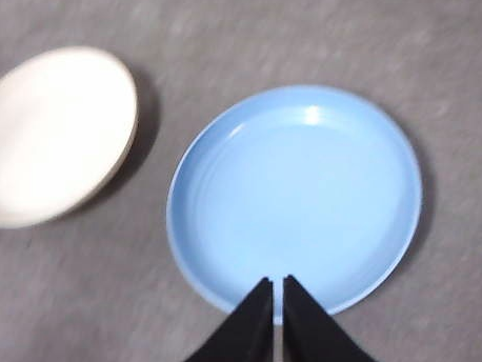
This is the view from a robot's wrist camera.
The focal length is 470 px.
> A puck slides from the white plate @ column 48, row 135 horizontally toward the left border of the image. Will it go over the image's central vertical line?
no
> To make the centring error on the white plate @ column 48, row 135 worse, should the camera be rotated left or right?
right
